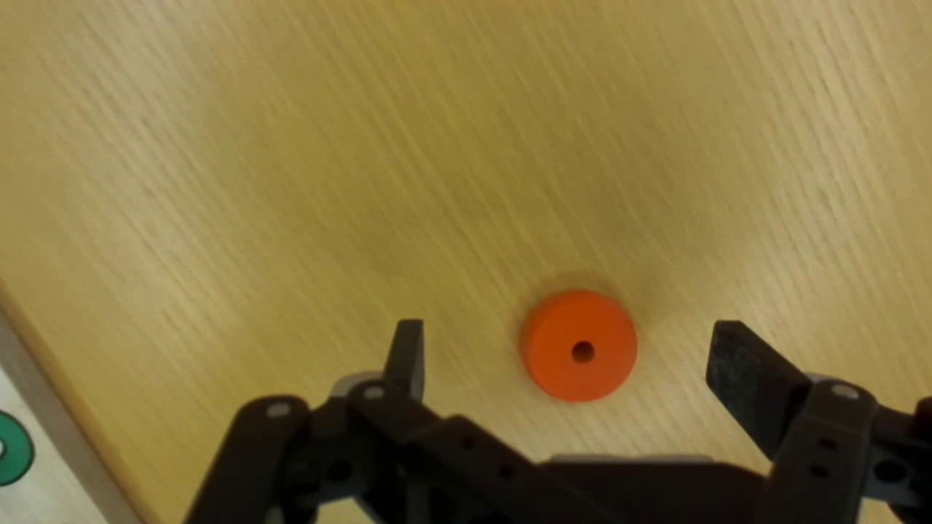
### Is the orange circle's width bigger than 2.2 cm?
Yes.

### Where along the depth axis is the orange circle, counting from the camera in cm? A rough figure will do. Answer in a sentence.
The distance between the lens and the orange circle is 17 cm.

